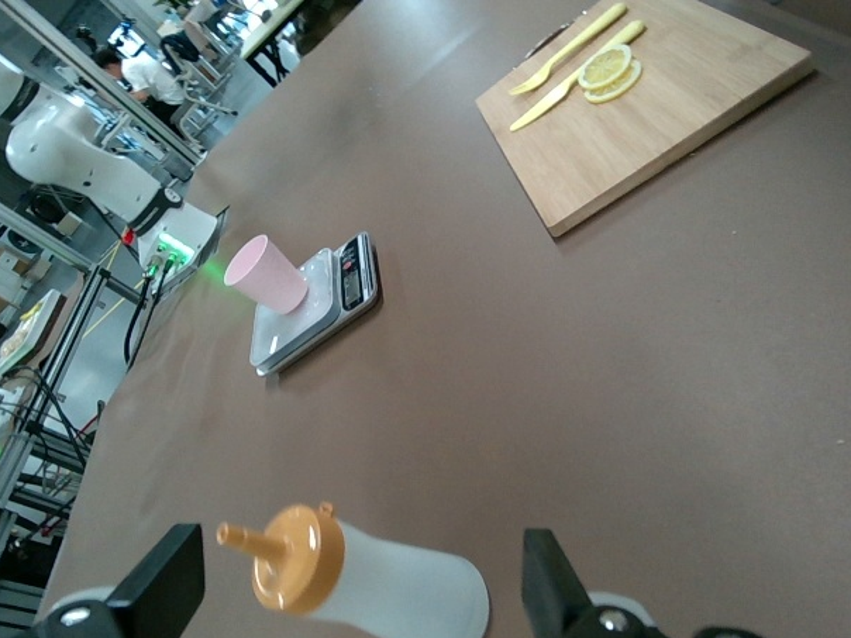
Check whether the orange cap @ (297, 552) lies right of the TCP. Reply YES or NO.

NO

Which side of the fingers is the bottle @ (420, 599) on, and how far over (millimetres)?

22 mm right

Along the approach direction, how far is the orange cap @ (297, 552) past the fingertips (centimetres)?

9.3 cm

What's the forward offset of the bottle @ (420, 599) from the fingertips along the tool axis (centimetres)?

14.9 cm

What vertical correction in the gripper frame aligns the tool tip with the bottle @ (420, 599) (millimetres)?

113 mm down

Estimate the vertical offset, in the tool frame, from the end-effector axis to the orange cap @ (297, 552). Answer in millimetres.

54 mm down

